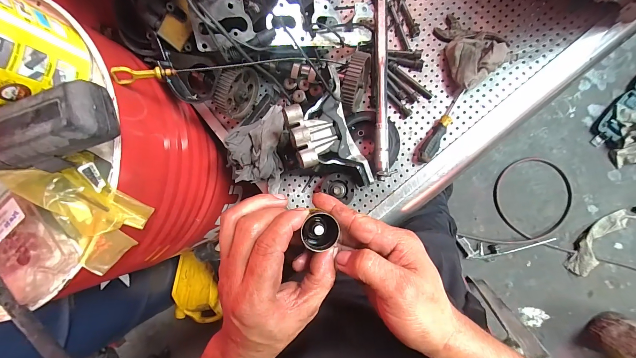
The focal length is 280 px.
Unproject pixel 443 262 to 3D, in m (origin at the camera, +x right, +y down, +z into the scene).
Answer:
(0.229, 0.152, 0.507)

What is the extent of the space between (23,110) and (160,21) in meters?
0.289

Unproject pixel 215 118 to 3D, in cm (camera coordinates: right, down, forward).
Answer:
(-24.1, -14.2, 65.1)

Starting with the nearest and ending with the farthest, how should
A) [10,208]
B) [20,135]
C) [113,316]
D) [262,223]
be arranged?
[262,223] < [20,135] < [10,208] < [113,316]

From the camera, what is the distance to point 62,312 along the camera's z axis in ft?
2.553

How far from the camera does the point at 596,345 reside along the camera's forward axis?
1.014m

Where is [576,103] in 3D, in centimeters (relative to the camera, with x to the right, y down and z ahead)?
(105.3, -30.7, 112.7)

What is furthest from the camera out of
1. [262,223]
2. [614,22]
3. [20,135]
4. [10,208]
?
[614,22]

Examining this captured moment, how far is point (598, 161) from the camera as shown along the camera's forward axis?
110.2cm

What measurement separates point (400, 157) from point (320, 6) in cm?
34.6

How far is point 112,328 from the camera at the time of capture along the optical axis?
3.279 ft

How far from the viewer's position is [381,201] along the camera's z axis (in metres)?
0.592

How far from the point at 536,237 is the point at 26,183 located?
1.485 m

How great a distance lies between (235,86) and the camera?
577 millimetres

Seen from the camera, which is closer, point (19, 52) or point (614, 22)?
point (19, 52)

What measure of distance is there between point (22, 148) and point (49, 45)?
14.6 cm

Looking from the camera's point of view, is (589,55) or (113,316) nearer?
(589,55)

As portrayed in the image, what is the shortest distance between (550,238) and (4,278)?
1.560m

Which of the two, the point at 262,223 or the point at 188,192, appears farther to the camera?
the point at 188,192

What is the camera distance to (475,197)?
1.151 m

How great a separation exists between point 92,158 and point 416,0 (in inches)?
27.38

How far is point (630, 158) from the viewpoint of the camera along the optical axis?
1.075 meters

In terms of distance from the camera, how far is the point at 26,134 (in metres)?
0.344
